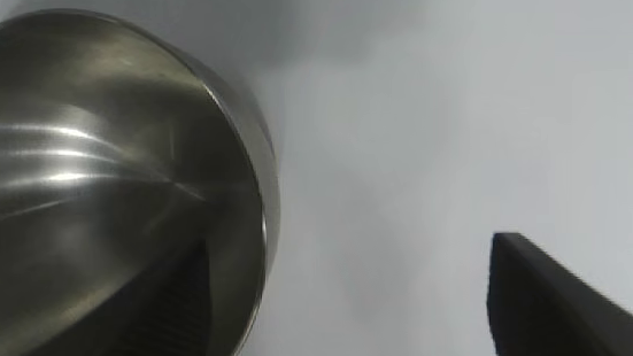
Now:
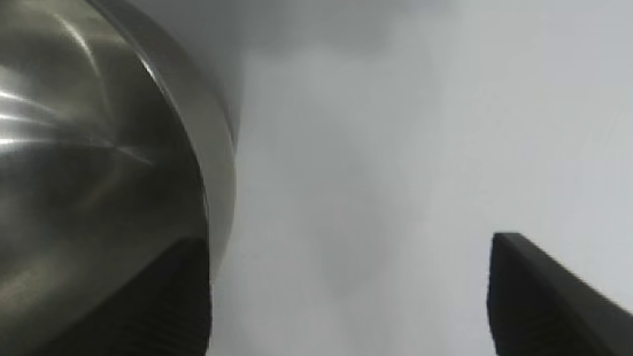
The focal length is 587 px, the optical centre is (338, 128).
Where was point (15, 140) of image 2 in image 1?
[85, 175]
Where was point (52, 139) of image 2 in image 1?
[116, 175]
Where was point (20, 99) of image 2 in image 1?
[93, 139]
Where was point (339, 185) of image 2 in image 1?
[370, 217]
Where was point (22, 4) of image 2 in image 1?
[104, 59]
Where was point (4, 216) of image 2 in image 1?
[71, 243]
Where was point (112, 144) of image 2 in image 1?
[170, 180]
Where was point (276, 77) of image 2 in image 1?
[316, 122]
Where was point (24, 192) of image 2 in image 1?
[90, 222]
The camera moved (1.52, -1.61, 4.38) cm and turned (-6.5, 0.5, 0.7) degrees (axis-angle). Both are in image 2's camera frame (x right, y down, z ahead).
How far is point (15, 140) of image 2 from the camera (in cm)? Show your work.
In image 1: (85, 175)
Lens distortion: small
Corrected for the turn = (85, 175) rotated by (6.5, -0.5, -0.7) degrees = (80, 111)
Shift in x = 80 − 15 = 65 px
Pixels from centre = 80 − 338 = -258 px
Depth = (focal length × move right − pixels from centre × move ahead) / shift = (587 × 1.52 − (-258) × 4.38) / 65 = (892.24 − (-1130.04)) / 65 = 2022.28 / 65 = 31.1 cm
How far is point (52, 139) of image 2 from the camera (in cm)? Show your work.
In image 1: (116, 175)
Lens distortion: small
Corrected for the turn = (116, 175) rotated by (6.5, -0.5, -0.7) degrees = (111, 111)
Shift in x = 111 − 52 = 59 px
Pixels from centre = 111 − 338 = -227 px
Depth = (focal length × move right − pixels from centre × move ahead) / shift = (587 × 1.52 − (-227) × 4.38) / 59 = (892.24 − (-994.26)) / 59 = 1886.5 / 59 = 32.0 cm
